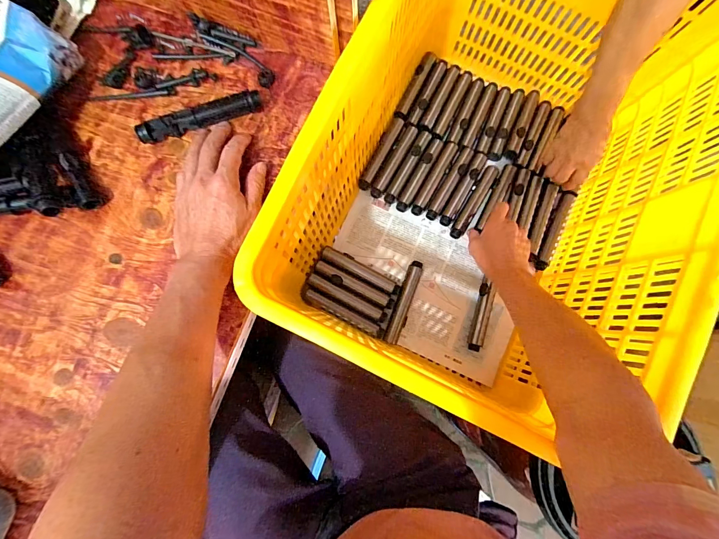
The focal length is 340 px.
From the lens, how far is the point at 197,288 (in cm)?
31.8

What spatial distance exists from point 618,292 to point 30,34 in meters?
0.73

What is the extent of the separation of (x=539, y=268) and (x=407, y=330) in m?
0.26

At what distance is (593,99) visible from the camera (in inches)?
19.06

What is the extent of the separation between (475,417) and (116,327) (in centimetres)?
39.0

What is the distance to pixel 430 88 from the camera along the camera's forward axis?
2.064ft

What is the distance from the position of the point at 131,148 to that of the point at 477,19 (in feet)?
1.89

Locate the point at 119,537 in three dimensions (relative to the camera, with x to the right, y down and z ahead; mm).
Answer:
(-131, 146, 183)

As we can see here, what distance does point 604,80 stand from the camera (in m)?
0.46

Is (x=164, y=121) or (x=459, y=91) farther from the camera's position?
(x=459, y=91)

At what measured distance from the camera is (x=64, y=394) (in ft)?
1.20

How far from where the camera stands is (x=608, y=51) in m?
0.44

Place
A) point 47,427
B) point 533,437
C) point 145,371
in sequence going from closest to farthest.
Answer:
point 145,371 → point 533,437 → point 47,427

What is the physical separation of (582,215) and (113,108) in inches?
28.15

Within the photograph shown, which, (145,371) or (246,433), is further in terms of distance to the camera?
(246,433)

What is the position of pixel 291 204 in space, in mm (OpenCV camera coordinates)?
(-71, -67, 348)

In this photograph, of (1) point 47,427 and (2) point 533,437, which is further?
(1) point 47,427

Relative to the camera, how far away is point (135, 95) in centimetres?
40.2

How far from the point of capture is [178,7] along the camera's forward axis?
16.04 inches

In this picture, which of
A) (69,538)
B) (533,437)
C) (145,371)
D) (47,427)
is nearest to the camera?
(69,538)

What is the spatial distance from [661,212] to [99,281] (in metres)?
0.68

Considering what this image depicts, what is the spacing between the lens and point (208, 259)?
343mm

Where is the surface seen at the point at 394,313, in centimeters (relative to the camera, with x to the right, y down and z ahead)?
(6.1, 7.7, 58.4)
